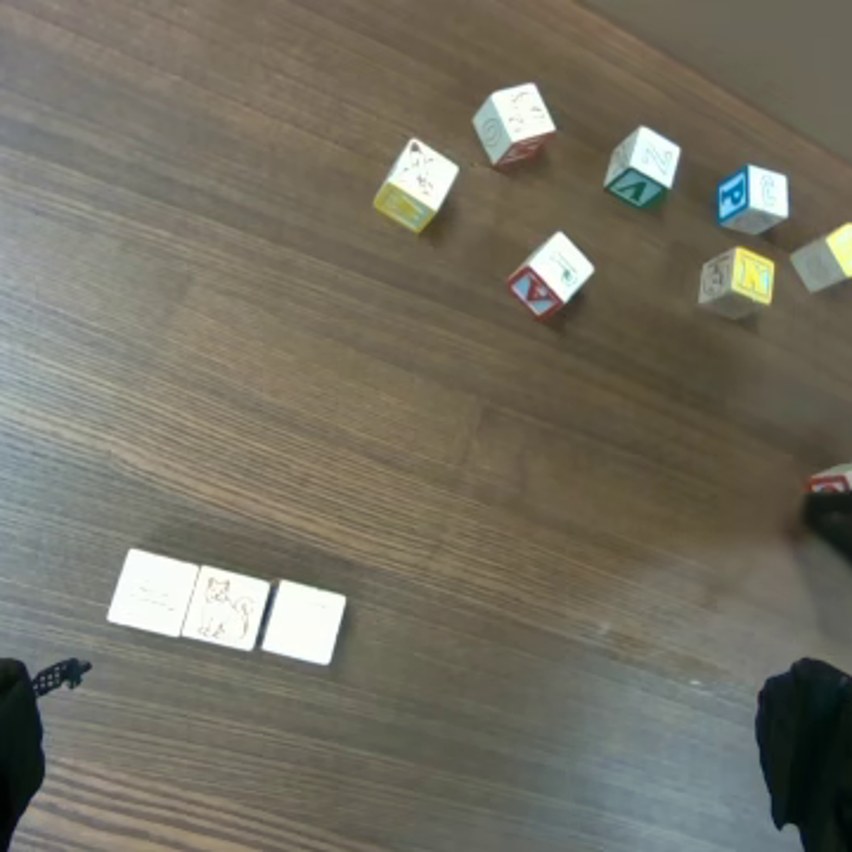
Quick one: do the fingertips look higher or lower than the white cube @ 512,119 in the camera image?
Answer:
lower
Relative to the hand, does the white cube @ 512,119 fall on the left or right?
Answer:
right
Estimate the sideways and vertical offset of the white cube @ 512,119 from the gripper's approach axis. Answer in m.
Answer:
right: 0.052 m, then up: 0.039 m
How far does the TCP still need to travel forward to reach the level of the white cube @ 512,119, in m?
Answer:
around 0.378 m
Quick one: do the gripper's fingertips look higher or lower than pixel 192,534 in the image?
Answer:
lower
